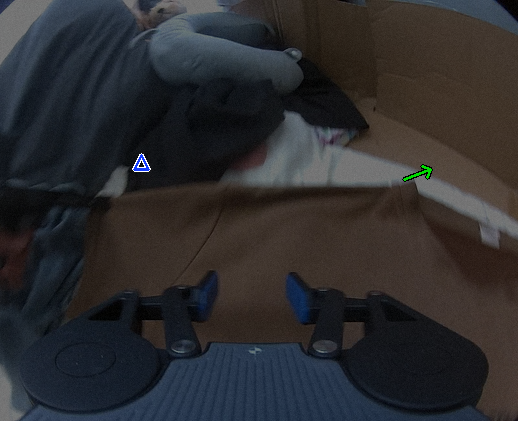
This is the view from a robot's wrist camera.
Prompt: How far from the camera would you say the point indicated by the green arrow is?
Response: approximately 27.4 cm

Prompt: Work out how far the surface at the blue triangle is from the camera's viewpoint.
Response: approximately 31.5 cm

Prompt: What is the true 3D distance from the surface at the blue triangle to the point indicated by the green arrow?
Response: approximately 41.8 cm

